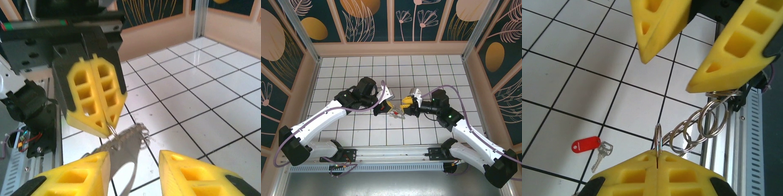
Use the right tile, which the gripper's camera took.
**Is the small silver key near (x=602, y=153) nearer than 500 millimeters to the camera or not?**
yes

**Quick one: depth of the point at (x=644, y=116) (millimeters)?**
around 338 millimeters

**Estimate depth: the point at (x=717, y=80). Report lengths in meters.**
around 0.083 meters

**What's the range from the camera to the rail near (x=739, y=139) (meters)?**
around 0.360 meters

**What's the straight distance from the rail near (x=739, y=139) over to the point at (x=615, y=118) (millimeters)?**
around 268 millimeters

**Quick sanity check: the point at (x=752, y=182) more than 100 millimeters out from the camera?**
yes

